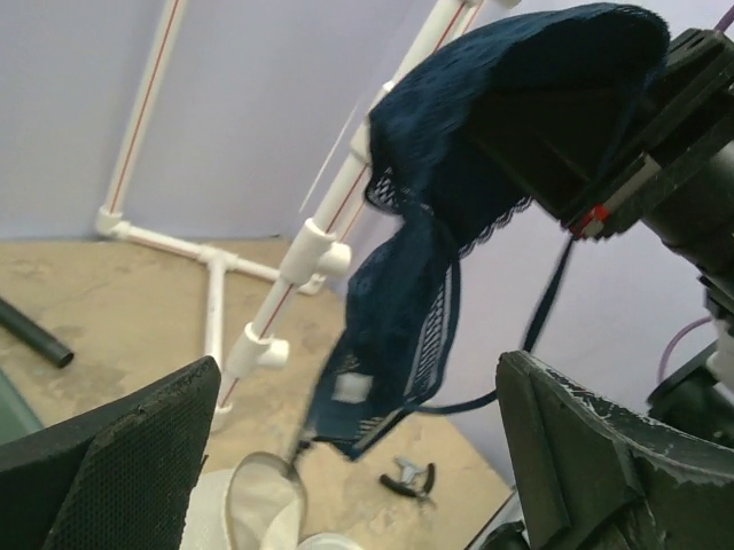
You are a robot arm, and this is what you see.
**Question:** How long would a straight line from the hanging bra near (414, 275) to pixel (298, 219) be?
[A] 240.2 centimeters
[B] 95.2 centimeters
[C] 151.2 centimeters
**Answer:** B

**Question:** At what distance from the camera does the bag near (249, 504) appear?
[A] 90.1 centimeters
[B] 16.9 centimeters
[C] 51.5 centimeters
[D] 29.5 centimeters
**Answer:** C

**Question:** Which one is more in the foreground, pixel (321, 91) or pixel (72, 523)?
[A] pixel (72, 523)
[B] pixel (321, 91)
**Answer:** A

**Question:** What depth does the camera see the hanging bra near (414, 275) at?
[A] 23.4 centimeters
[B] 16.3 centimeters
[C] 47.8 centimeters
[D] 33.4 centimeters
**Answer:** A

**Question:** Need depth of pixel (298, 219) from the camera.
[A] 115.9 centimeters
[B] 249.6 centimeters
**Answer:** A

